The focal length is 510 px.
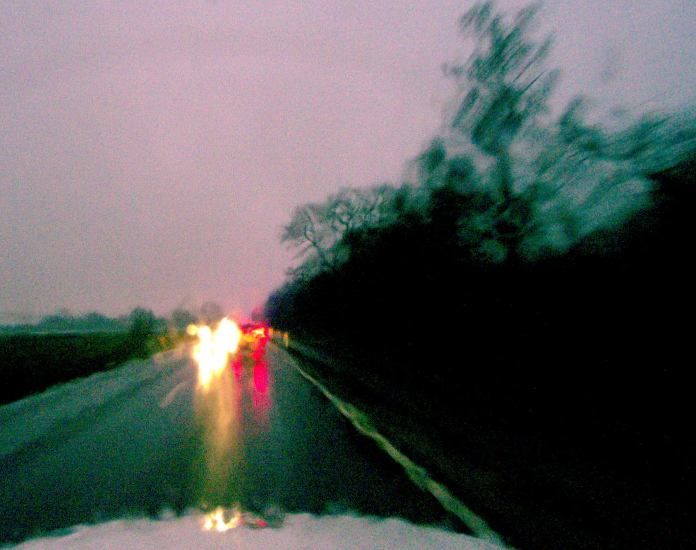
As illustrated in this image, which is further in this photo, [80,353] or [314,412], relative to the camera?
[80,353]

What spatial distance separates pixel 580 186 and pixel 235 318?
14.2 meters

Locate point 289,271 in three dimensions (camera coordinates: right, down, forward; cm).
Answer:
(-467, -33, 4110)

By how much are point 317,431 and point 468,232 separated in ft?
45.4

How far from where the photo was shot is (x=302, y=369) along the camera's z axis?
16.4 m

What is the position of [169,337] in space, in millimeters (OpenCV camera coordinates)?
(-12765, 4329, 35044)

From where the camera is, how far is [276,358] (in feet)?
77.3

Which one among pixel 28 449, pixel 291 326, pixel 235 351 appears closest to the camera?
pixel 28 449

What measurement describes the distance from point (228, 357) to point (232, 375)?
0.85 metres

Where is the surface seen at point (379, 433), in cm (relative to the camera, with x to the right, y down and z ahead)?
(41, 212, 703)

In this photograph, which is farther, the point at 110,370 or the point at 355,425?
the point at 110,370

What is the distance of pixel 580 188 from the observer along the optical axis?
19.3 meters

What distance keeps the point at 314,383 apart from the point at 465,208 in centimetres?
848

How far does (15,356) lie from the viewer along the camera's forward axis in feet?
132

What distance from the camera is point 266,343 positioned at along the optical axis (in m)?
23.5

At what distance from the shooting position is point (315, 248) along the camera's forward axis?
41.1 m

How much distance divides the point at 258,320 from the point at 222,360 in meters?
2.53

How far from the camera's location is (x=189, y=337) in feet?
157

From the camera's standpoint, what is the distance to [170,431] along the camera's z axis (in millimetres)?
6720

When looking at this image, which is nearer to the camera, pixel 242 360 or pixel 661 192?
pixel 661 192

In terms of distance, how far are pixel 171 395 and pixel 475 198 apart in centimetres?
1649

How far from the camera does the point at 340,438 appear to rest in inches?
267

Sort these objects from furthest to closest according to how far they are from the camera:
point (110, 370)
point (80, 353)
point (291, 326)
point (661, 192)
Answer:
1. point (80, 353)
2. point (291, 326)
3. point (110, 370)
4. point (661, 192)
